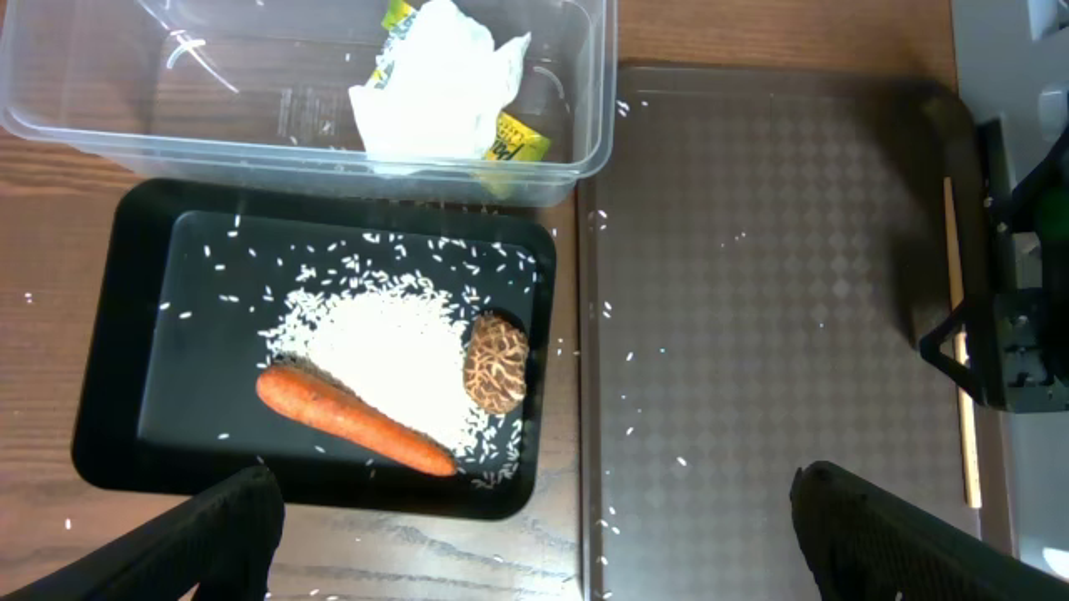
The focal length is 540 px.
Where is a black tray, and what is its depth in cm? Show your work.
Pixel: (169, 393)
Opposite edges: (96, 330), (541, 375)
Span in the image = sqrt((541 - 96)^2 + (375 - 330)^2) = 447 px
Real span ≈ 27.7 cm
Depth = focal length * real span / span in the image = 540 * 27.7 / 447 = 33.5 cm
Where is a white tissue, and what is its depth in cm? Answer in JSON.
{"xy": [425, 117], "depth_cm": 34.2}
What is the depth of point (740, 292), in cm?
38.6
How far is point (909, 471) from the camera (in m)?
0.379
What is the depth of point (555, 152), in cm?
38.8
